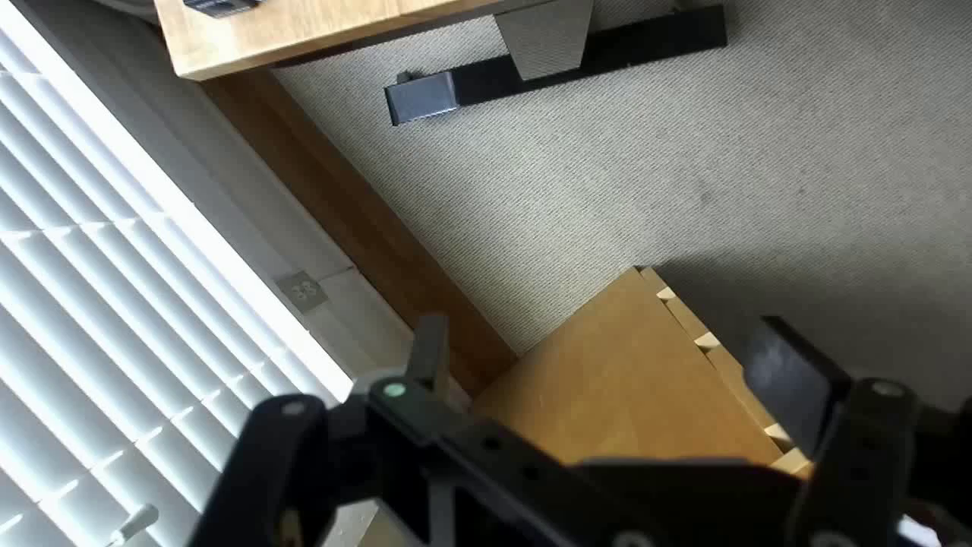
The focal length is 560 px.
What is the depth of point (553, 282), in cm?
121.9
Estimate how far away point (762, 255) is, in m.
1.147
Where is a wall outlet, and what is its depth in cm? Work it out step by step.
Position in the image: (301, 291)
Endpoints: (288, 274), (315, 307)
Span in the image = √((315 - 288)² + (307 - 274)²) = 43 px
Actual span ≈ 7.4 cm
Depth = focal length · actual span / span in the image = 560 · 7.4 / 43 = 96.4 cm
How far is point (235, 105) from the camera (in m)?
1.171
